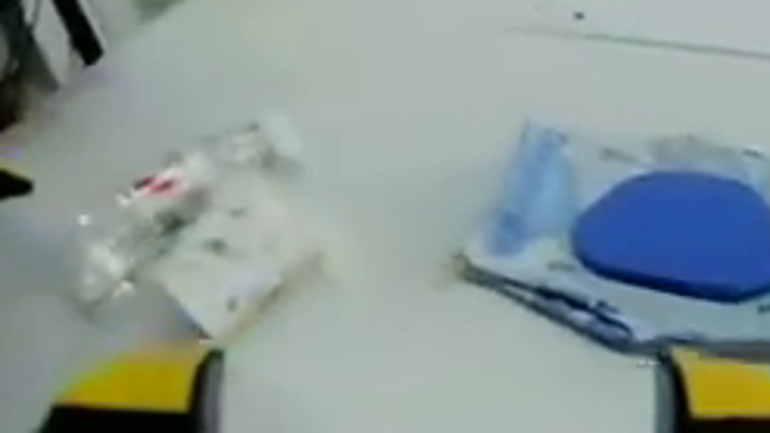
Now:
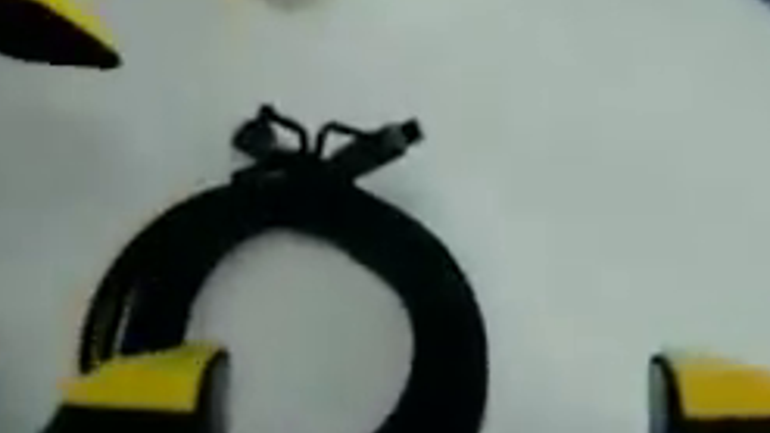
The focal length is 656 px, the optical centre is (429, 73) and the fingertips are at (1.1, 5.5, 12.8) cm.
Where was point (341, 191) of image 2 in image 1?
out of view
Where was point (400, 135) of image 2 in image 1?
out of view
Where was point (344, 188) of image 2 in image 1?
out of view
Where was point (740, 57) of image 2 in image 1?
[534, 384]
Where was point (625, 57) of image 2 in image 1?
[441, 398]
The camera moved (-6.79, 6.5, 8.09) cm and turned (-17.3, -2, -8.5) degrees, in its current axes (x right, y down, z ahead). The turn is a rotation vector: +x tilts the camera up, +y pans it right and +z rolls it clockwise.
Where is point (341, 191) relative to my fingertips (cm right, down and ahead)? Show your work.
In image 1: out of view, so can't triangulate
Depth by eye: about 18.2 cm
Right of the camera = (x - centre x) * depth / focal length = (341 - 429) * 18.2 / 656 = -2.4 cm
Down from the camera = (y - centre y) * depth / focal length = (191 - 73) * 18.2 / 656 = 3.3 cm
From the fingertips = (right, down, depth) - fingertips = (-2.4, 3.3, 18.2) - (1.1, 5.5, 12.8) = (-3.5, -2.2, 5.4) cm
If I closed now, would that point be between the fingertips? no
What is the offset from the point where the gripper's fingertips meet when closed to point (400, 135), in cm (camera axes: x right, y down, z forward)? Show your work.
In image 1: out of view, so can't triangulate
Depth by eye: about 18.1 cm
Right of the camera = (x - centre x) * depth / focal length = (400 - 429) * 18.1 / 656 = -0.8 cm
Down from the camera = (y - centre y) * depth / focal length = (135 - 73) * 18.1 / 656 = 1.7 cm
From the fingertips = (right, down, depth) - fingertips = (-0.8, 1.7, 18.1) - (1.1, 5.5, 12.8) = (-1.9, -3.8, 5.3) cm
If I closed now, would that point be between the fingertips? no
